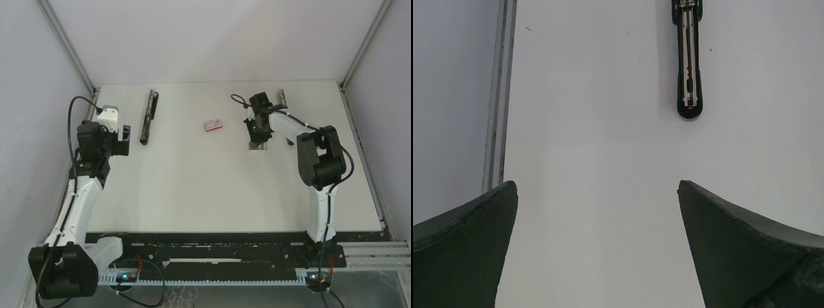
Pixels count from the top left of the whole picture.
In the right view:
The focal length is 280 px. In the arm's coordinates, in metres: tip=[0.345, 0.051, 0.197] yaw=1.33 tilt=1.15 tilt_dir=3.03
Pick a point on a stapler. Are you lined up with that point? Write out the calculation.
Stapler: pixel (688, 57)
Where the gripper would land, going straight down: (643, 208)
Error right in the image ≈ 0.063 m
Error up in the image ≈ 0.169 m
Image right, in the arm's axes = (cos(yaw), sin(yaw)) = (cos(1.33), sin(1.33)) = (0.238, 0.971)
Image up, in the arm's axes = (-sin(yaw), cos(yaw)) = (-0.971, 0.238)
Move = error right * image right + error up * image up = 0.063 * (0.238, 0.971) + 0.169 * (-0.971, 0.238) = (-0.149, 0.101) m
New position = tip + move = (0.345, 0.051) + (-0.149, 0.101) = (0.196, 0.152) m
Distance to move = sqrt((-0.149)^2 + 0.101^2) = 0.180 m
Lined up (within 0.02 m)? 0.180 >= 0.02, so no
